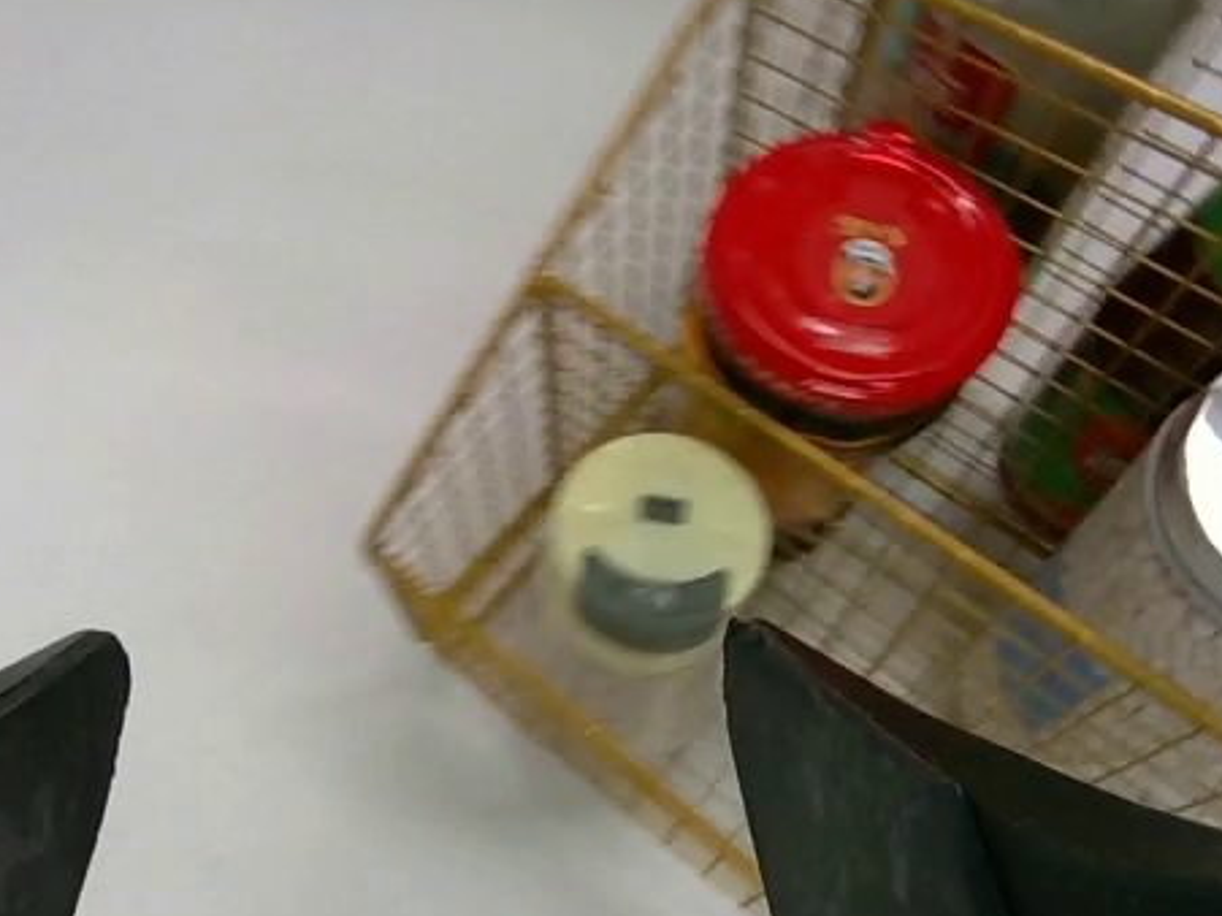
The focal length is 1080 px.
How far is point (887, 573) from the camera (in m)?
0.364
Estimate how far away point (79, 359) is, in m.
0.449
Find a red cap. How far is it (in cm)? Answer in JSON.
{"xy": [862, 264], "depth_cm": 21.8}
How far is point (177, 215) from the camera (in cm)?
47.4
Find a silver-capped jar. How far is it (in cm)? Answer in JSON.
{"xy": [1193, 567], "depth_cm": 18.2}
